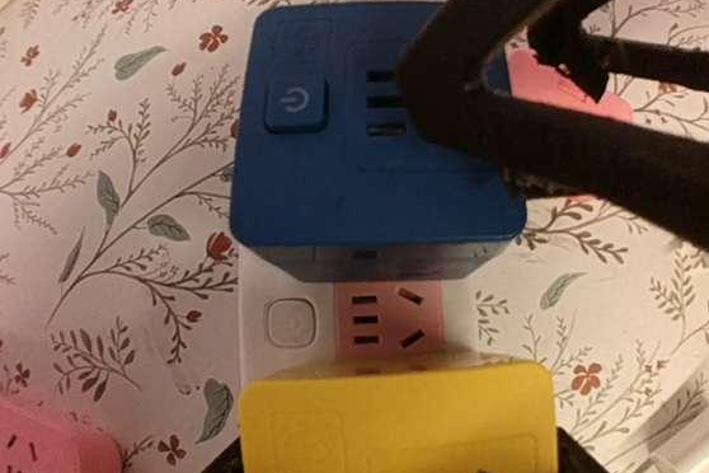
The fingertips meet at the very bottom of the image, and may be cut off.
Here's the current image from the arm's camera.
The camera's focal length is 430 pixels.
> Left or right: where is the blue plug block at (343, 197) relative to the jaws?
Left.
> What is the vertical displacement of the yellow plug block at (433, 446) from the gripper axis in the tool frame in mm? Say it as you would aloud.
Up twenty-three millimetres.
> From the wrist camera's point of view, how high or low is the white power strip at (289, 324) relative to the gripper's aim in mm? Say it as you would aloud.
Up four millimetres.
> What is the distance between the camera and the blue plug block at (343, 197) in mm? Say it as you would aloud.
Eighty-one millimetres.
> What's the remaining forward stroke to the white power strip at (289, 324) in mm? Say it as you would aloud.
Forty-three millimetres.
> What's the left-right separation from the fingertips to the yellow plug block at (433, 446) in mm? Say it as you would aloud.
Right five millimetres.
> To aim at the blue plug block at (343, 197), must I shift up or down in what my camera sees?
Up.
